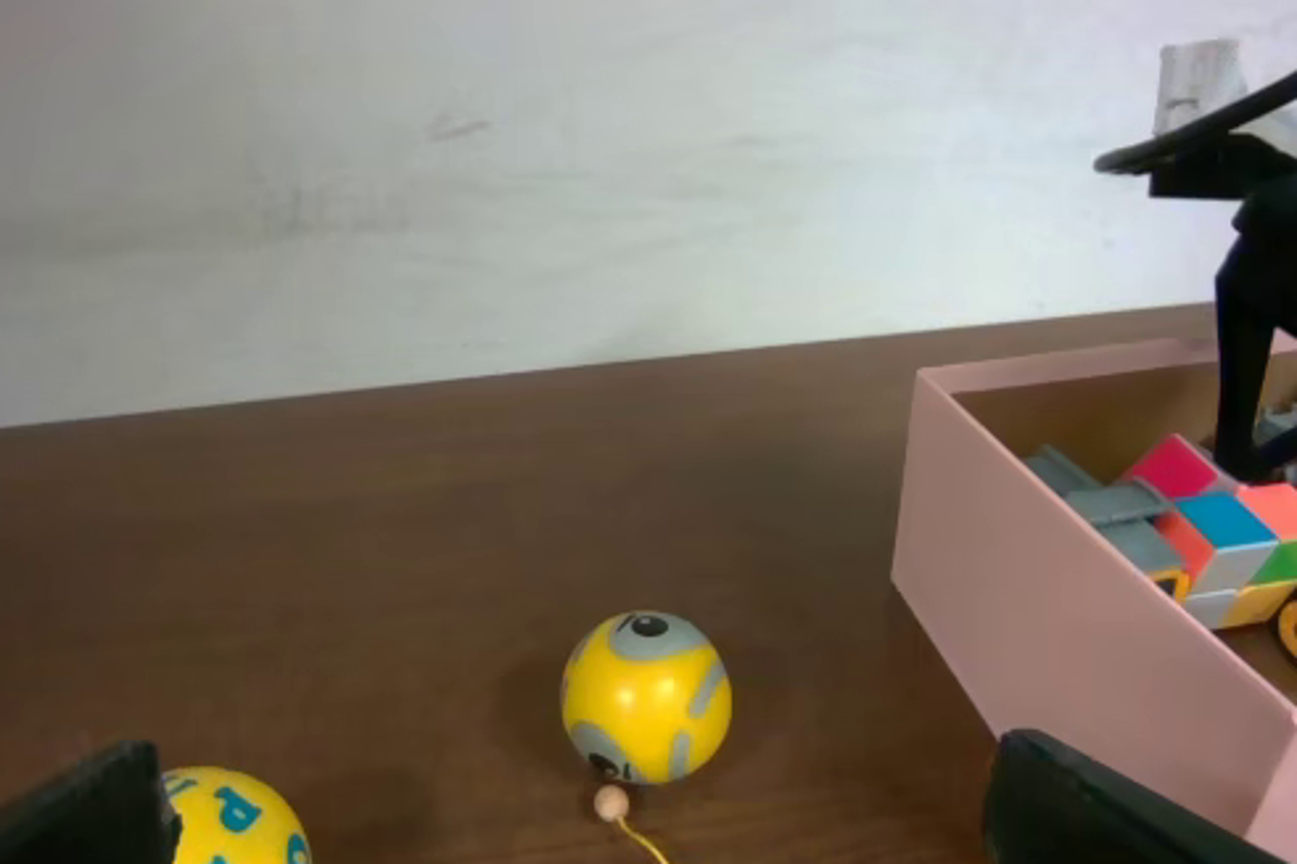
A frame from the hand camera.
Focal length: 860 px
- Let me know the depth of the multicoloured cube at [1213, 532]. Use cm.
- 29.4 centimetres or so.
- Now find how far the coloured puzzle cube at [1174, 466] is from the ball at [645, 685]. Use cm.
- About 22.4 centimetres.
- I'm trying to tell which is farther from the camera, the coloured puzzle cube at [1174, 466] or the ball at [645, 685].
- Probably the coloured puzzle cube.
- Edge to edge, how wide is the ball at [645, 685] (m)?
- I'd put it at 0.054 metres.
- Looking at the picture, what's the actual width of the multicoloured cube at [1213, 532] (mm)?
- Maybe 29 millimetres.
